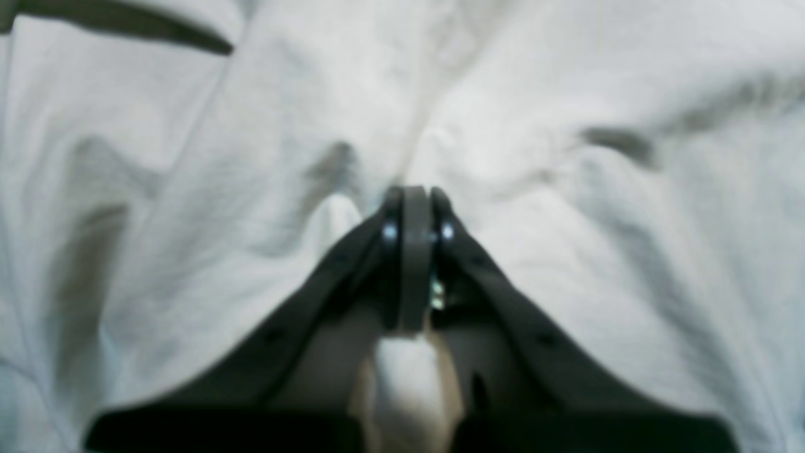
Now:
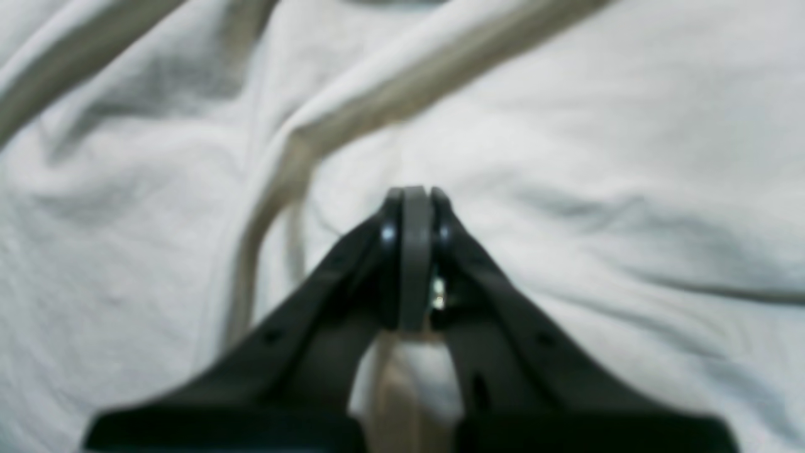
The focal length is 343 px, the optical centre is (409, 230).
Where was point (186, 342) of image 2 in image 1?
hidden
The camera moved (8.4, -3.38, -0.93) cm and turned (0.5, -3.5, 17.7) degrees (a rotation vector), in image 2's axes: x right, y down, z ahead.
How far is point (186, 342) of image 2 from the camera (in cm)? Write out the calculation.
Match in image 1: hidden, so can't triangulate
Depth ≈ 13.8 cm
